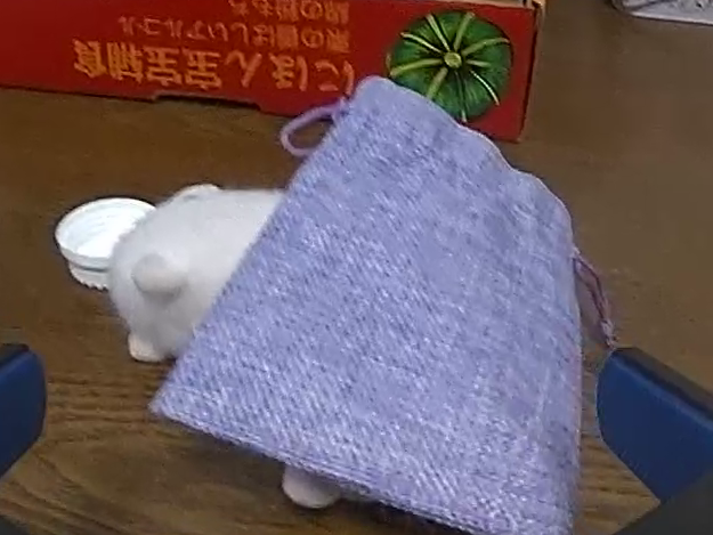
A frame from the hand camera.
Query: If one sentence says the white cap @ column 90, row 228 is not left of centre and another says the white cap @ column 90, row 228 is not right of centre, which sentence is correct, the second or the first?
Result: the second
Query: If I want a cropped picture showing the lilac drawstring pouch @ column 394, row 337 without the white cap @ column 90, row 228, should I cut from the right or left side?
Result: left
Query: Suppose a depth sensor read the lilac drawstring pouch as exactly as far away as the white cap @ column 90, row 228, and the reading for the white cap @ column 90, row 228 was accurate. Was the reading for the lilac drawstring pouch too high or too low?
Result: too high
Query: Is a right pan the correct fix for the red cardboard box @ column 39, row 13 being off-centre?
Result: no
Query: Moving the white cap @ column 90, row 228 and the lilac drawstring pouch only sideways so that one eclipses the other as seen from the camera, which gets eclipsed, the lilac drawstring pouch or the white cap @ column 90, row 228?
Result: the white cap
